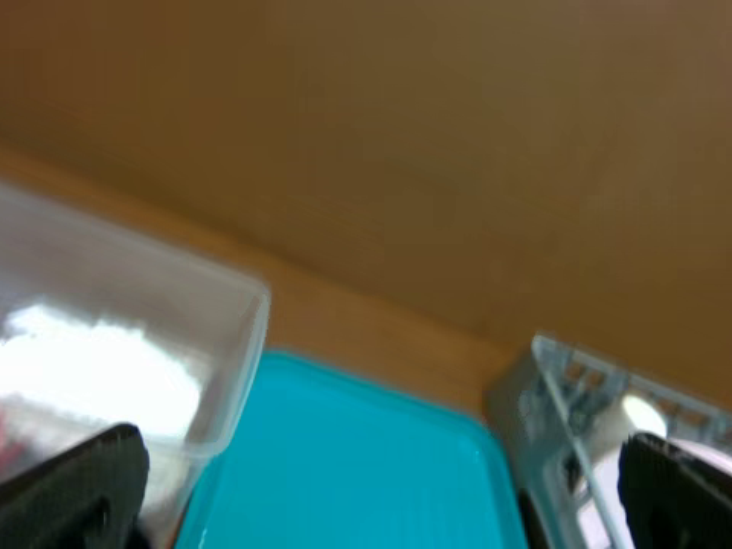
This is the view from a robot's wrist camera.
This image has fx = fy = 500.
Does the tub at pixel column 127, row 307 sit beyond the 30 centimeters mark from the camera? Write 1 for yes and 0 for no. 1
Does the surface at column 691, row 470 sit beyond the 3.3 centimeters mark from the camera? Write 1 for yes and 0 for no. 1
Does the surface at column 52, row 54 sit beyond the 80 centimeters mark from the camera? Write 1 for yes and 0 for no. 0
